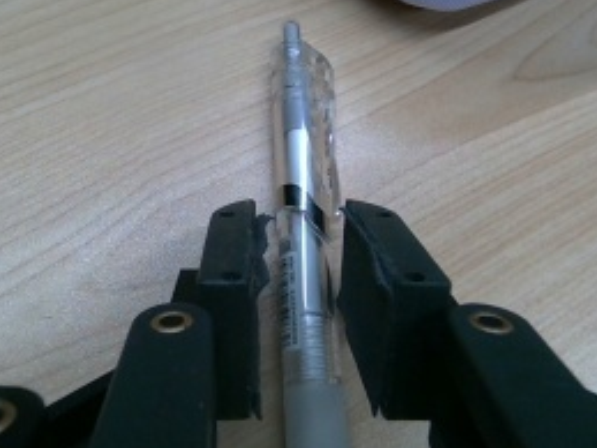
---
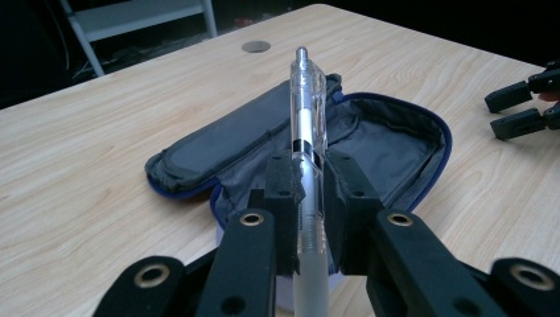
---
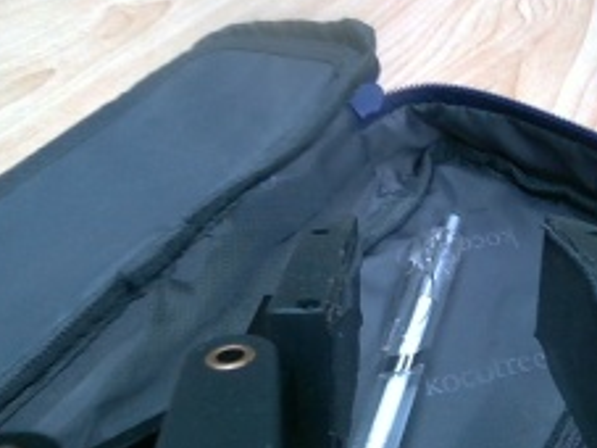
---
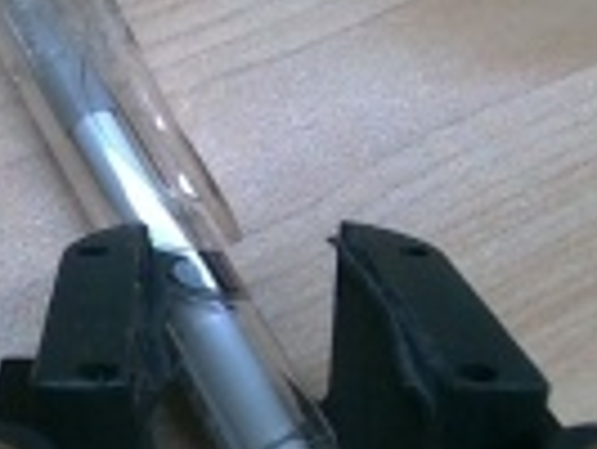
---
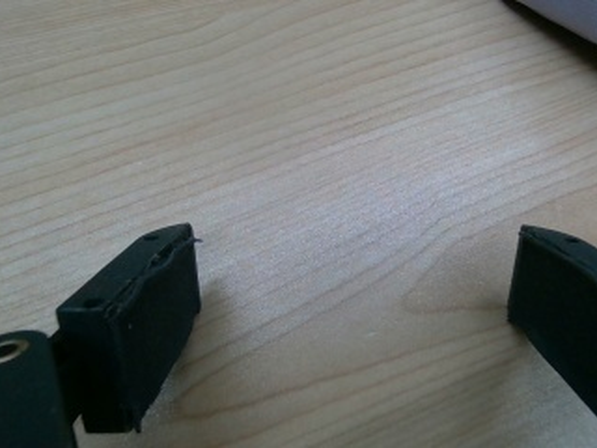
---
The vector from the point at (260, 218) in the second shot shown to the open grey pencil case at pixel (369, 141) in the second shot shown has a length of 24.7 cm.
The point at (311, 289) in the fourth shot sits 12.0 cm from the camera.
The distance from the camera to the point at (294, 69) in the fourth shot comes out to 13.4 cm.
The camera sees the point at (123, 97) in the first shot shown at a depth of 12.9 cm.
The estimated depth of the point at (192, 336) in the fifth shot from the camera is 10.0 cm.
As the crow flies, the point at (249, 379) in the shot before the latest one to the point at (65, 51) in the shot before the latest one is 4.2 cm.
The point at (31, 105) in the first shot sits 12.4 cm from the camera.
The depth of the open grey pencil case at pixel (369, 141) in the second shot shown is 29.7 cm.
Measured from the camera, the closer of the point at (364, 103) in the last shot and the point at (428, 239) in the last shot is the point at (428, 239) in the last shot.
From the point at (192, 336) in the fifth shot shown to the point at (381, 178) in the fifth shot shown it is 6.8 cm.
